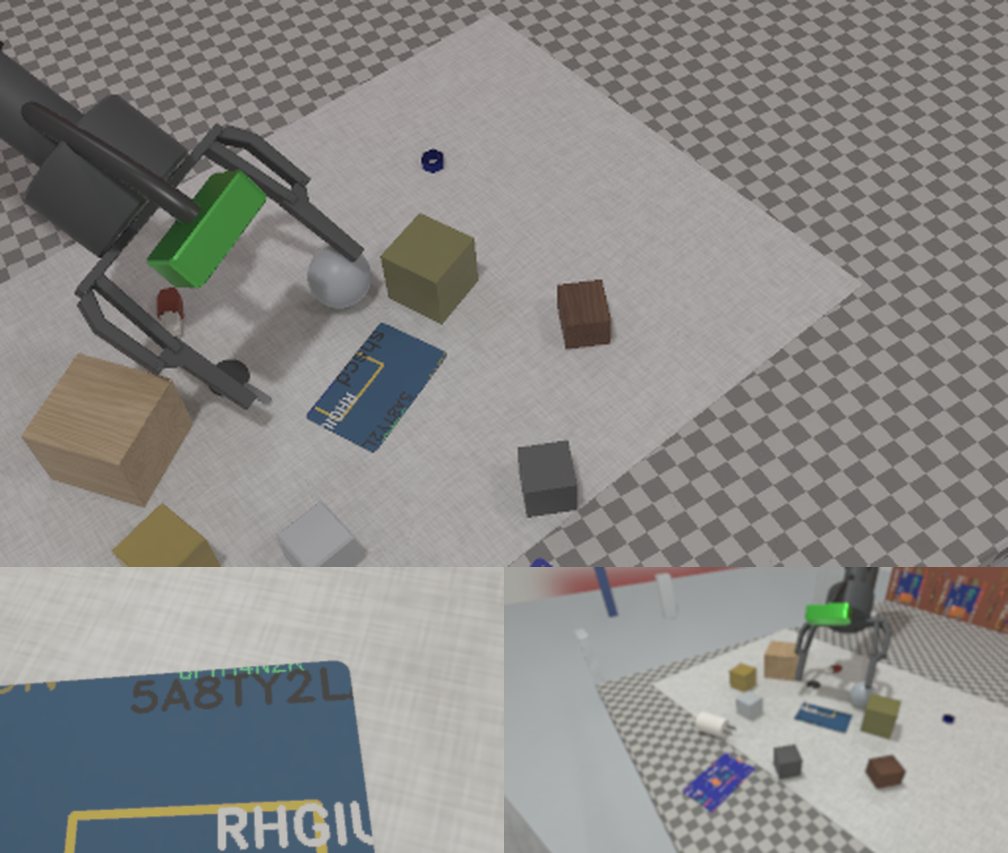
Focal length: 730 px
Which lies at the greater depth: the point at (209, 576) or the card at (156, 802)? The point at (209, 576).
please estimate depth for the point at (278, 695) ~15.4 cm.
I need the actual distance from the card at (156, 802) to the point at (286, 767), not the on-screen one. ~2.7 cm.
What is the distance between the camera and the point at (217, 617)? ~16.7 cm.
Estimate the camera's range to the point at (286, 767). ~14.6 cm.
Give an estimate of the distance between the point at (209, 576) and the point at (275, 613). ~2.0 cm.
What's the distance to the point at (275, 613) from the camera position? ~16.7 cm.
